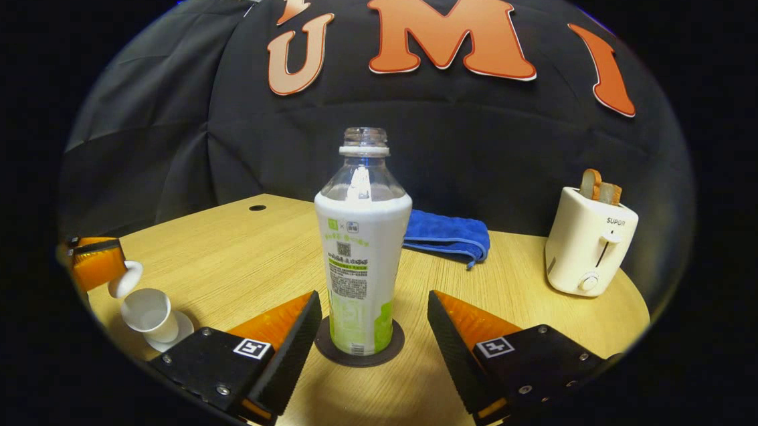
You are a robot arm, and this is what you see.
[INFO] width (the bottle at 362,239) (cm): 4.5
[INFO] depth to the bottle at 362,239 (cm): 10.3
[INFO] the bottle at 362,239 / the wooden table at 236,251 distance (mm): 331
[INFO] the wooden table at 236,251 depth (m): 0.321
